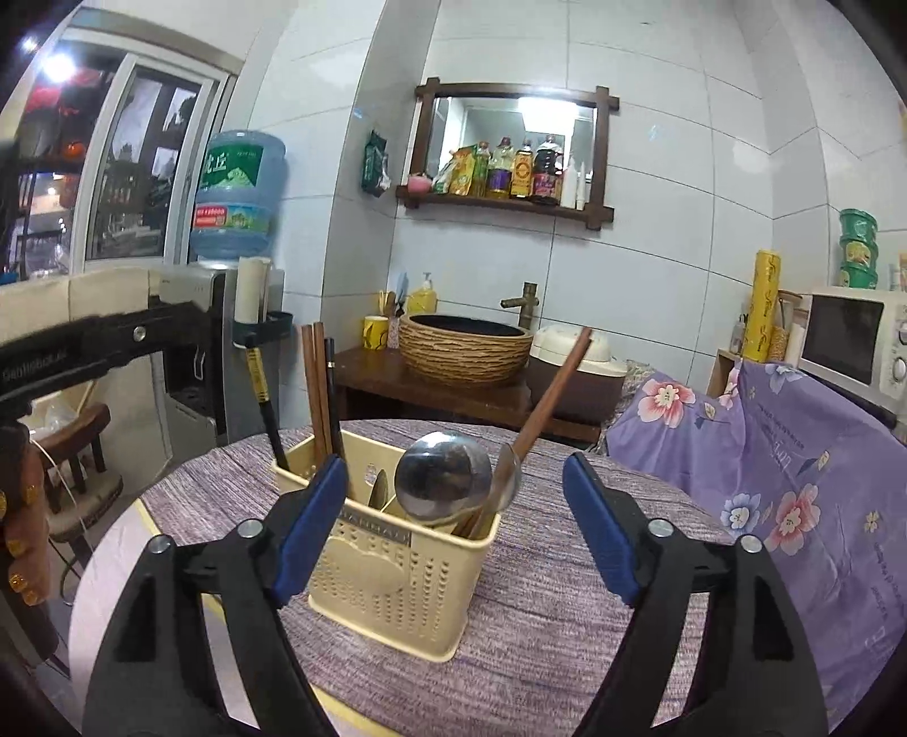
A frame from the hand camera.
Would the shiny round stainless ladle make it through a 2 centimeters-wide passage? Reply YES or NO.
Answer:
NO
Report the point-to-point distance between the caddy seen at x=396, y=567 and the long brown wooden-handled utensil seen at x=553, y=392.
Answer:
14.0 centimeters
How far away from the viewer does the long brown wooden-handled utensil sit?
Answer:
20.3 centimeters
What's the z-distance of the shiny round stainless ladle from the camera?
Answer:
15.4 centimeters
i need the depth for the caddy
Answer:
17.5 centimeters
